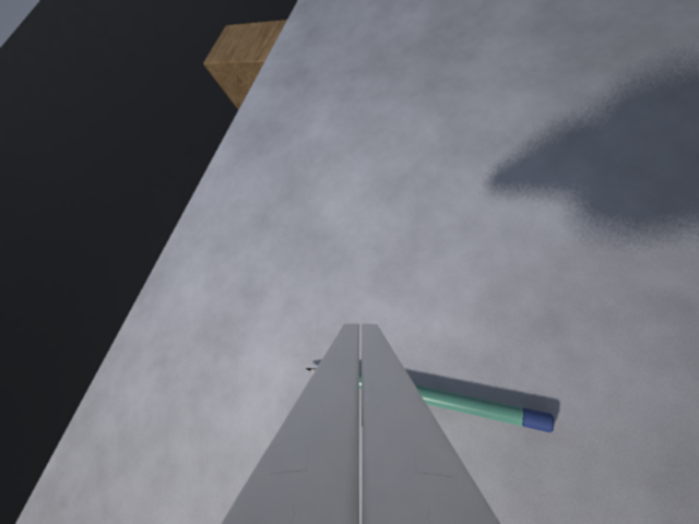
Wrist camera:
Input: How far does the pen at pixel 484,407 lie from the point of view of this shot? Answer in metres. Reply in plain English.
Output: From where the picture was taken, the pen at pixel 484,407 is about 0.191 m away.
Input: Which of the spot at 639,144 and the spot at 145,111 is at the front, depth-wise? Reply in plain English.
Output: Between the spot at 639,144 and the spot at 145,111, the one that comes first in depth is the spot at 639,144.
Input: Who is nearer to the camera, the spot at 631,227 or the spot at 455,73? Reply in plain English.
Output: For the spot at 631,227 versus the spot at 455,73, closer to the camera is the spot at 631,227.
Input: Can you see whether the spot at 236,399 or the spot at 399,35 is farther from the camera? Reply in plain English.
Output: Of the two, the spot at 236,399 and the spot at 399,35, the farther is the spot at 399,35.
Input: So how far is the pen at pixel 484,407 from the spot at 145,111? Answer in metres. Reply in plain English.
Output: Straight-line distance, the pen at pixel 484,407 to the spot at 145,111: 2.379 m.
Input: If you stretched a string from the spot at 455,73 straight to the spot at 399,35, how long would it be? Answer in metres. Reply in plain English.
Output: The 3D distance between the spot at 455,73 and the spot at 399,35 comes to 0.085 m.
